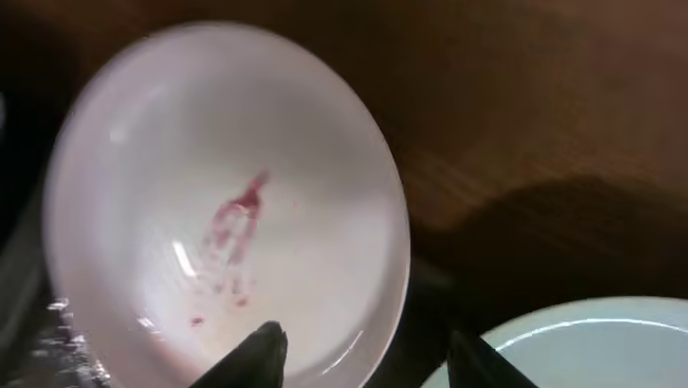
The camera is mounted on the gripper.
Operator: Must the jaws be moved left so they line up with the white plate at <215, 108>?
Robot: yep
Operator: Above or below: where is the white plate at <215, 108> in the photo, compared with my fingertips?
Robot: above
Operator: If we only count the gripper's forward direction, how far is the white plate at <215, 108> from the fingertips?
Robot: 148mm
